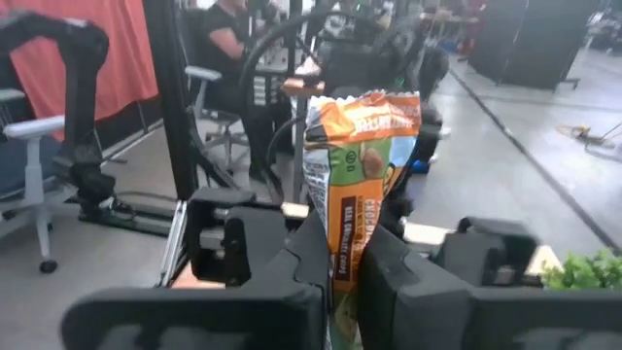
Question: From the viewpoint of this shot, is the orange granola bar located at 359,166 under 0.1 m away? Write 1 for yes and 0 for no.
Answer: 1

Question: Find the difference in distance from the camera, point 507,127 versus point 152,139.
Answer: Just about 0.72 m.

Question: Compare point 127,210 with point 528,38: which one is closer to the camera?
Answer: That's point 127,210.

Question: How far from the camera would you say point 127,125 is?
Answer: I'd estimate 2.91 m.

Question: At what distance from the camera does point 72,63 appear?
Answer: Roughly 0.56 m from the viewpoint.

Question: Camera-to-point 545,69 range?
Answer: It's roughly 4.62 m from the lens.

